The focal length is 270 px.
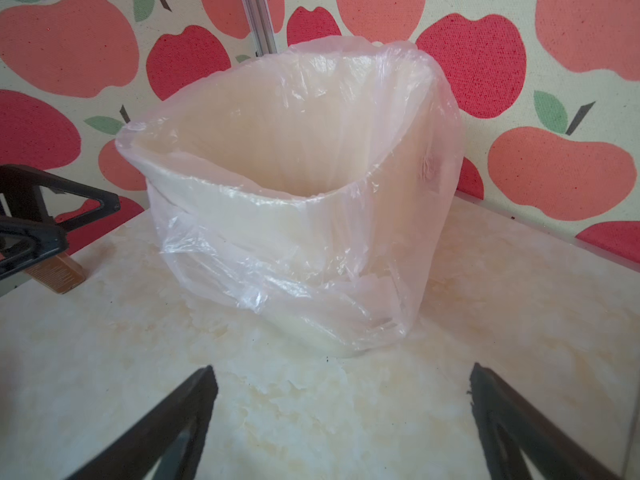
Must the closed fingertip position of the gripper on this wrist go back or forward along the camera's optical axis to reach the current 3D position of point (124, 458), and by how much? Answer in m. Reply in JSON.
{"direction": "back", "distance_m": 0.031}

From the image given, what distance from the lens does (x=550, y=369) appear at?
0.950 ft

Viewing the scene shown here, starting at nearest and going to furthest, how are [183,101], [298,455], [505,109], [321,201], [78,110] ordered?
1. [321,201]
2. [183,101]
3. [298,455]
4. [505,109]
5. [78,110]

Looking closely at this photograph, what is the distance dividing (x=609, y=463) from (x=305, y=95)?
17.59 inches

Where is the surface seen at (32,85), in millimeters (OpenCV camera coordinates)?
(-471, -237, 477)

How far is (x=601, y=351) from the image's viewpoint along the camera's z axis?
0.950ft

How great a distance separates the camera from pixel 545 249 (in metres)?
0.38

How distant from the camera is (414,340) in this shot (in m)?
0.34

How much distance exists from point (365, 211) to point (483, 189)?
459 millimetres

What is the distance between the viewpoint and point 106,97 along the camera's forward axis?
542 millimetres

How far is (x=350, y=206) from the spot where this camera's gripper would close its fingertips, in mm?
77

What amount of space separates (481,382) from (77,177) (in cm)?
73.6

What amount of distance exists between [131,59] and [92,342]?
47.8cm

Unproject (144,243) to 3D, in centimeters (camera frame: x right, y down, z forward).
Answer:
(-33.8, 0.6, 55.3)

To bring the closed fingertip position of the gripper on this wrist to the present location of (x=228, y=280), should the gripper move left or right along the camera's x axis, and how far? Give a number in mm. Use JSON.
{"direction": "left", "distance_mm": 68}

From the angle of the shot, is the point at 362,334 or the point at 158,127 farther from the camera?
the point at 158,127

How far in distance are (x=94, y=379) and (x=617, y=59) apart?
765 millimetres

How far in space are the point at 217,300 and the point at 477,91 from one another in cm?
47.7

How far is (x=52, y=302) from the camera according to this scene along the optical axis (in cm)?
49.7

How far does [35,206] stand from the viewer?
23.2cm

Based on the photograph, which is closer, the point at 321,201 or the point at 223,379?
the point at 321,201

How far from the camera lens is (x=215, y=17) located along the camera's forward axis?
59.4 centimetres

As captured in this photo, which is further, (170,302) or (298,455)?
(170,302)

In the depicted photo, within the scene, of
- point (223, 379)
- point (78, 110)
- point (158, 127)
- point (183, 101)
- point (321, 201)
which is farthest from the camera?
point (78, 110)

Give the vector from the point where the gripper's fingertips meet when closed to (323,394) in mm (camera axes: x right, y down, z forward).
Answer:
(-2, 121, 227)

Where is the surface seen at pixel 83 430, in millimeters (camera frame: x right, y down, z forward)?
(-282, 212, 354)

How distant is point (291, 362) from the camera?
1.161 ft
